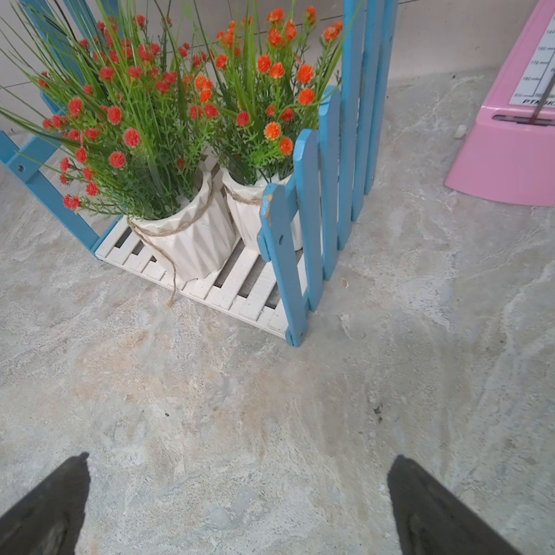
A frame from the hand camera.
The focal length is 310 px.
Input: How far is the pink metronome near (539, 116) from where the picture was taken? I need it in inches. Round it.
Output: 10 inches.
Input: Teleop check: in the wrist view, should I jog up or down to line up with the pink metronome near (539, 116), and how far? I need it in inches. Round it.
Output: 4 inches up.
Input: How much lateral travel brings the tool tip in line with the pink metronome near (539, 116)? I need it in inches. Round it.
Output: 10 inches right.
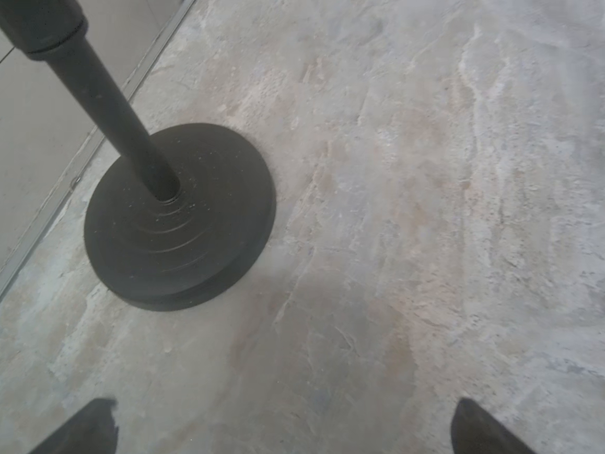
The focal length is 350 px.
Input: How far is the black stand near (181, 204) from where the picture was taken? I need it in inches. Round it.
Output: 8 inches.
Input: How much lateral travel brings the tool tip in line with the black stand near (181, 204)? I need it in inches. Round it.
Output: 2 inches left.
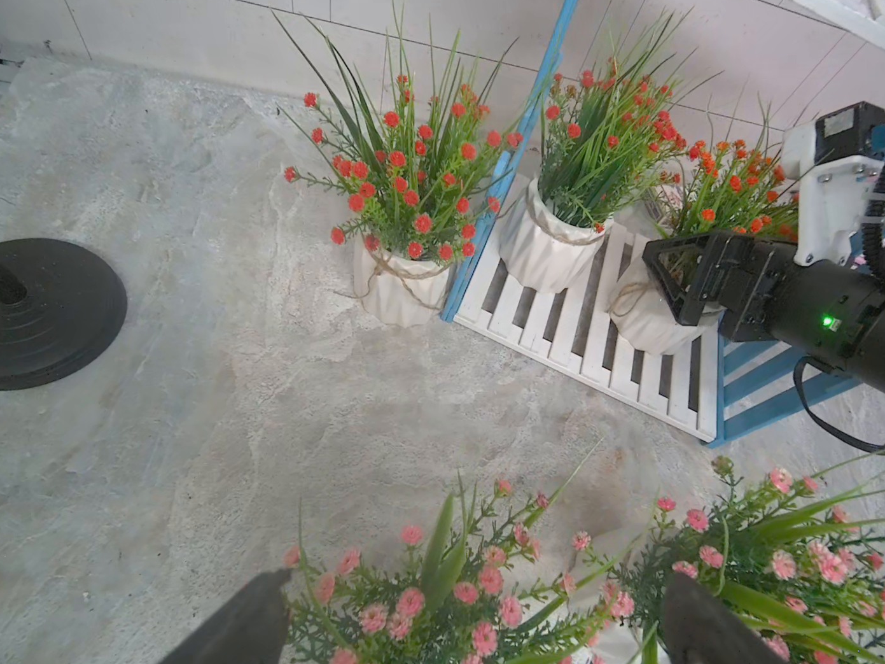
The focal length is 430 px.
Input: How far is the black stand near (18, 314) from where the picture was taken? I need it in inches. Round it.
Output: 12 inches.
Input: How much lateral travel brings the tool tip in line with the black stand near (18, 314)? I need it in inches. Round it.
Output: 13 inches left.
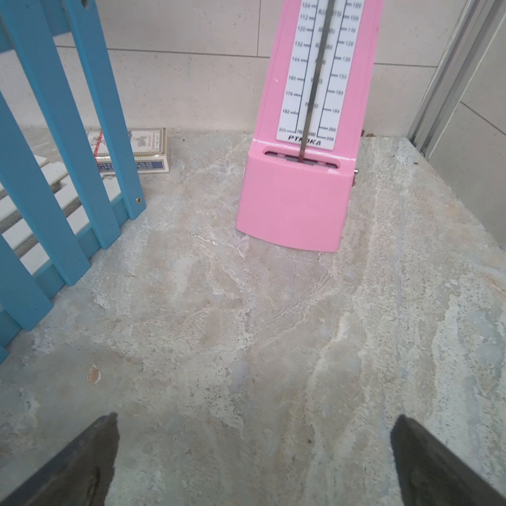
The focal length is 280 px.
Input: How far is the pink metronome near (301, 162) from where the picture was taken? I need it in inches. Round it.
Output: 8 inches.
